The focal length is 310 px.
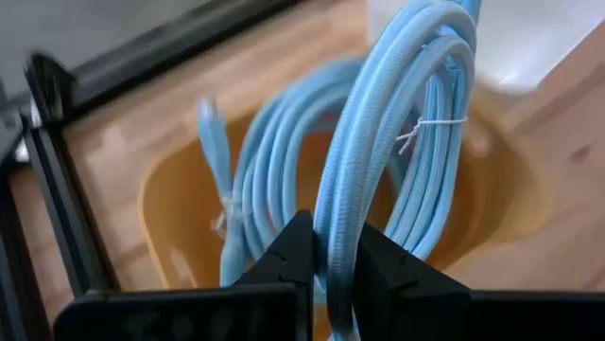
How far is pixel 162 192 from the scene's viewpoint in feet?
0.714

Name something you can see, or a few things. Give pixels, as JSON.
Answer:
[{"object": "light blue coiled HDMI cable", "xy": [397, 124]}]

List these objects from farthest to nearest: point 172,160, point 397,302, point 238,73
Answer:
point 238,73 → point 172,160 → point 397,302

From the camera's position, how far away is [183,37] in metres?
0.305

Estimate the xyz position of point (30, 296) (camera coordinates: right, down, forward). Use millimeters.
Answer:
(-204, 91, 225)

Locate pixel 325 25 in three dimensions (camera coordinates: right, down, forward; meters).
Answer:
(0.021, -0.154, 0.317)

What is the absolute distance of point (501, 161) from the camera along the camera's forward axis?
0.827 ft

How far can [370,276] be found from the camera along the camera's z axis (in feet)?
0.233

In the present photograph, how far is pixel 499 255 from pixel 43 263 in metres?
0.355

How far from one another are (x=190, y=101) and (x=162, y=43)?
7.3cm

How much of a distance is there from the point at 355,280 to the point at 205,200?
0.178m

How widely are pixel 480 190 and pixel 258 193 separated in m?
0.191

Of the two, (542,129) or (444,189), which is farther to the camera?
(542,129)

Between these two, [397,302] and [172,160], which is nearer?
[397,302]

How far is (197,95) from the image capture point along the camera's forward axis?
0.296 metres

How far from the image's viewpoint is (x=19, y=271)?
0.230m

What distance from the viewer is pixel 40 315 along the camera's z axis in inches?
8.74

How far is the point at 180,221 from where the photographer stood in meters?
0.224
